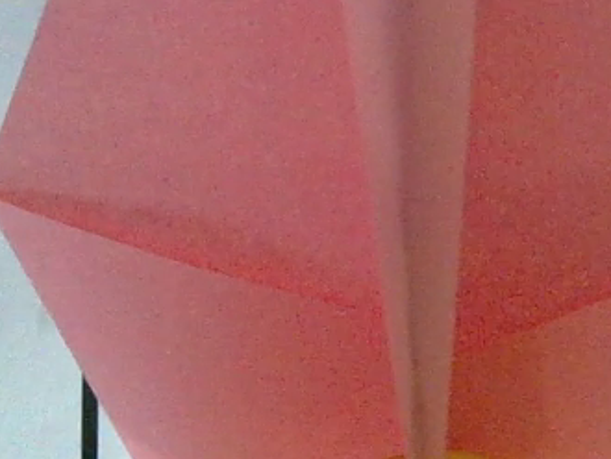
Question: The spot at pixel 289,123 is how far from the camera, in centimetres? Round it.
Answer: 9 centimetres

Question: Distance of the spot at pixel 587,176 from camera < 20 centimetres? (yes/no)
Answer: yes

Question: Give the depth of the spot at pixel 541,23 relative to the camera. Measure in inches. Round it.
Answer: 3 inches

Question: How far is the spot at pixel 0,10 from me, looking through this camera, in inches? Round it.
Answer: 6 inches

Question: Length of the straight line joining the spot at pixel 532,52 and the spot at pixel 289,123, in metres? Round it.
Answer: 0.03 metres

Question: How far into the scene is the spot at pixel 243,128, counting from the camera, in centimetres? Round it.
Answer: 9 centimetres

